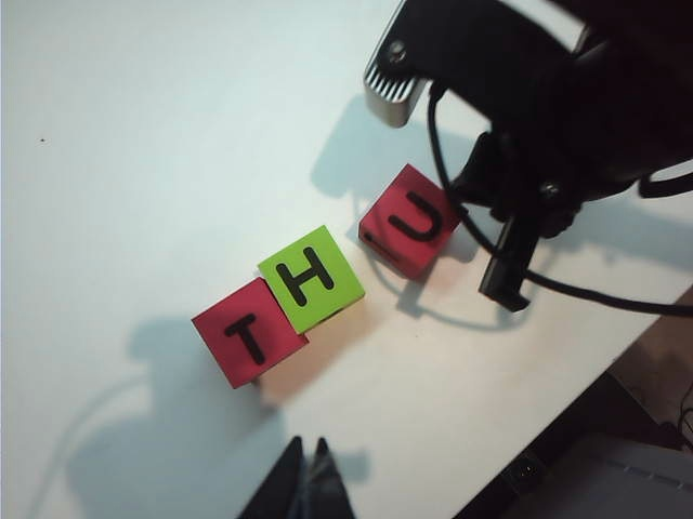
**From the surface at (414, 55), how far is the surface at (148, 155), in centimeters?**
25.0 cm

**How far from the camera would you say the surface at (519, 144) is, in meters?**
0.215 m

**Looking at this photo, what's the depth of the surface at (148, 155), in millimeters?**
373 mm

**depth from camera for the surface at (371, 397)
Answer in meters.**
0.350 m

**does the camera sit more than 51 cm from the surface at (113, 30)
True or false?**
false

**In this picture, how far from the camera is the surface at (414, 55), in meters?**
0.200 m

